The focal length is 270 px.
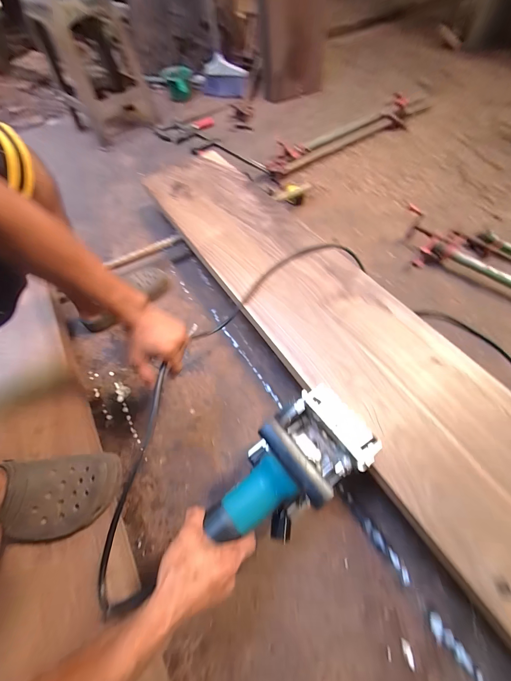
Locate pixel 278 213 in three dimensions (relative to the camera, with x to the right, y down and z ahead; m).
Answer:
(0.065, -0.365, 0.773)

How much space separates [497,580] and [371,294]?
500mm

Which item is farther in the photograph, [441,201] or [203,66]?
[203,66]

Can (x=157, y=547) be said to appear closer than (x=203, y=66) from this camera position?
Yes

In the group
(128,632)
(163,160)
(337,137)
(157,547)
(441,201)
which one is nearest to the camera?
(128,632)

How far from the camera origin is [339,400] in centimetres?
49.3

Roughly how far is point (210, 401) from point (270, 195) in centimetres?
65.7

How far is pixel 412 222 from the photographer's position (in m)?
0.83

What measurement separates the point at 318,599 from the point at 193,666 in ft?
0.72

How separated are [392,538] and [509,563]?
0.525ft

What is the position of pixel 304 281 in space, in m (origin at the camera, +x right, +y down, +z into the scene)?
(0.116, -0.140, 0.636)

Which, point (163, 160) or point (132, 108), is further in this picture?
point (132, 108)

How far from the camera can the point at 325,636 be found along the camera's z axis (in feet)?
1.41

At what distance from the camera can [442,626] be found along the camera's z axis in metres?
0.43

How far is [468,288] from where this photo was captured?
2.416ft

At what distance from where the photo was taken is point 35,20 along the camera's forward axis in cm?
108.3

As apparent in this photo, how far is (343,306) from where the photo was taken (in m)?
0.60

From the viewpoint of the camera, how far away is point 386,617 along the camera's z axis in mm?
433

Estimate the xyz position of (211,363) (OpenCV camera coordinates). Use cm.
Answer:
(-11.4, 5.8, 68.8)

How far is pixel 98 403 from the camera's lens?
2.124 feet

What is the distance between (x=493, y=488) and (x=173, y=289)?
0.82m

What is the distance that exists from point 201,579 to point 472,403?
1.672 feet

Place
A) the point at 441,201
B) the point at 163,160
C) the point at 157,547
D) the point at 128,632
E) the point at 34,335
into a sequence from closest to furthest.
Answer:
1. the point at 128,632
2. the point at 157,547
3. the point at 34,335
4. the point at 441,201
5. the point at 163,160
